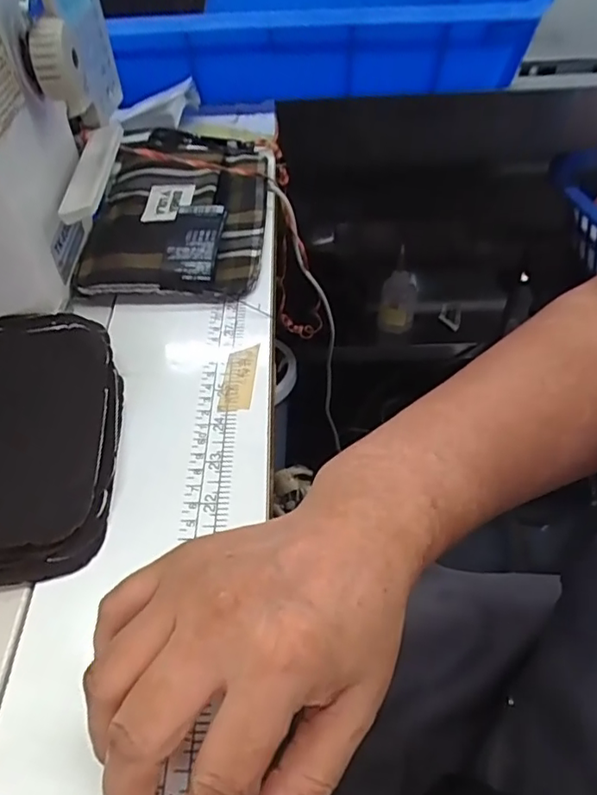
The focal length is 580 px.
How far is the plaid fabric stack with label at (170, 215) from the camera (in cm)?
45.7
